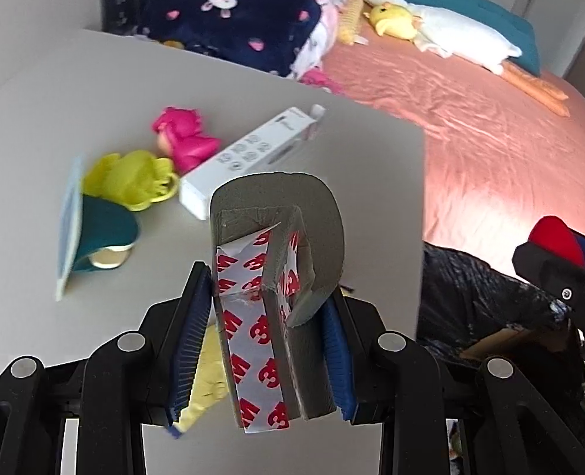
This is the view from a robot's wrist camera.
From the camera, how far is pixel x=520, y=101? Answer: ~1219 mm.
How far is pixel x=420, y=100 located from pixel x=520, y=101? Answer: ~625 mm.
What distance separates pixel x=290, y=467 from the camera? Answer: ~184 mm.
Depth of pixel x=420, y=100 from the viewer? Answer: ~998 mm.
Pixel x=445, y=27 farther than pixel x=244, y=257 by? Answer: ~1127 mm.
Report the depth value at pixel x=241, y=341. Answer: ~106 mm.
